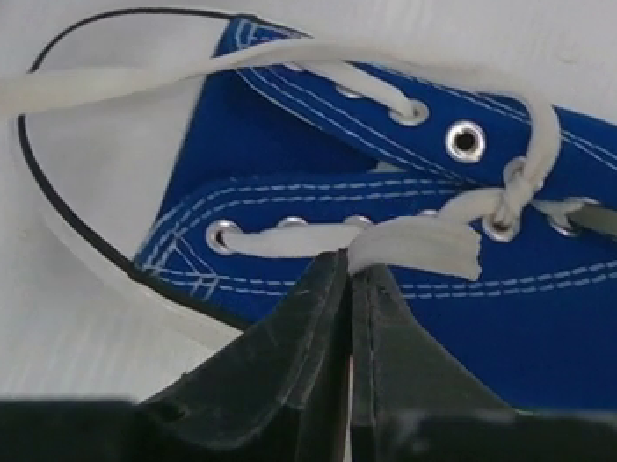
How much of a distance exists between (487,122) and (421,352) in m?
0.10

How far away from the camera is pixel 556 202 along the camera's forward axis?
0.580ft

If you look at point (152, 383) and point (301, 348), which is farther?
point (152, 383)

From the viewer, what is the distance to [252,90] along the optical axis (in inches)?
7.67

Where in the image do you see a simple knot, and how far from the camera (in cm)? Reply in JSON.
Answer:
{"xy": [515, 192], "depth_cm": 17.3}

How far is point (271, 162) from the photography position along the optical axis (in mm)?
192

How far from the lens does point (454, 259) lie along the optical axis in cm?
17.9

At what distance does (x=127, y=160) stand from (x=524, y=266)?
0.337 ft

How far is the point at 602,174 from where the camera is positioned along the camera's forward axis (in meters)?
0.17

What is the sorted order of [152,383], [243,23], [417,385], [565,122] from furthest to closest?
[152,383] → [243,23] → [565,122] → [417,385]

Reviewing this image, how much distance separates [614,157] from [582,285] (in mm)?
32

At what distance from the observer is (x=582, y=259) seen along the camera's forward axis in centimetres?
17.8

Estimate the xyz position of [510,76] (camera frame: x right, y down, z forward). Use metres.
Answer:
(0.064, -0.049, 0.233)

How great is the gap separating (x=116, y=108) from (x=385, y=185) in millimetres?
72

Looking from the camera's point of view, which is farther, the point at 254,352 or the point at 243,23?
the point at 243,23

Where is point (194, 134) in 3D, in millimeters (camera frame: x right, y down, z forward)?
(-28, -25, 195)

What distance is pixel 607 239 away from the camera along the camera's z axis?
181 mm

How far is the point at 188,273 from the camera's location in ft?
0.65
